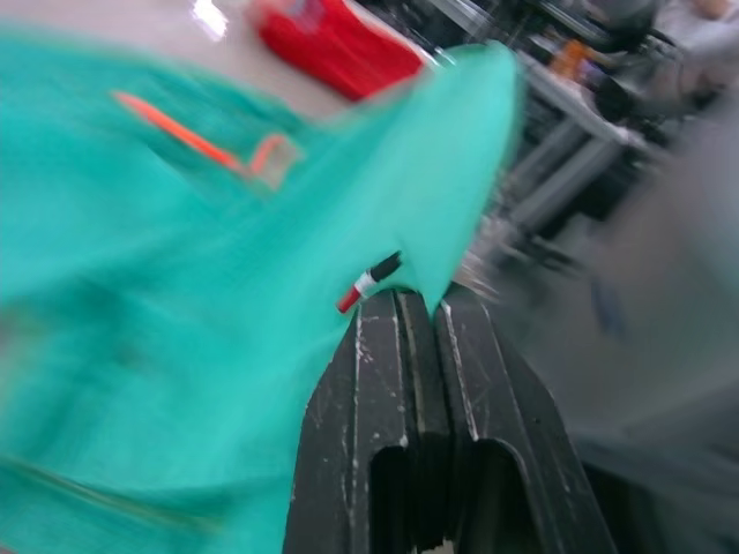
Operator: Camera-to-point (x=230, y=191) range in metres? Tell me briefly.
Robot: Around 0.242 m.
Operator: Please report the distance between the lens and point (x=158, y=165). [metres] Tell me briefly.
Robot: I'd say 0.234 m.
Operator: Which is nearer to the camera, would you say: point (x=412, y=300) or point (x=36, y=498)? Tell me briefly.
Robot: point (x=412, y=300)
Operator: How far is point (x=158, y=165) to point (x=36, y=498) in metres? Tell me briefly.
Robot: I'd say 0.168 m.
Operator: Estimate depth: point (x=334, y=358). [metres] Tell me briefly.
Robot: Depth: 0.068 m.
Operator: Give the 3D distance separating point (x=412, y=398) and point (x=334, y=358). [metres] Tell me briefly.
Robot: Around 0.014 m, point to point.
